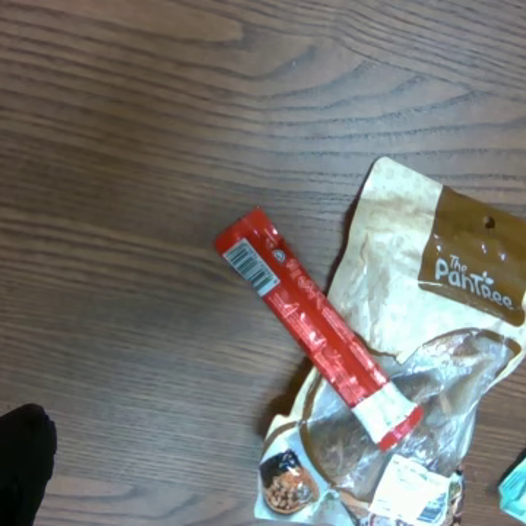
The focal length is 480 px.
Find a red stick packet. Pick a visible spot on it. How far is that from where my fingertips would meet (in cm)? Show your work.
Where the fingertips would meet: pixel (295, 432), depth ≈ 9.5 cm
Red stick packet: pixel (250, 246), depth ≈ 27.0 cm
Ahead = object depth - fingertip depth = 27.0 - 9.5 = 17.5 cm
Right of the fingertips ≈ -2.7 cm
Down from the fingertips ≈ -4.4 cm
Distance = √(ahead² + right² + down²) = √(17.5² + (-2.7)² + (-4.4)²) = 18.2 cm
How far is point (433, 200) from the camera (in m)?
0.276
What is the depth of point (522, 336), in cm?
28.1
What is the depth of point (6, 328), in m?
0.272
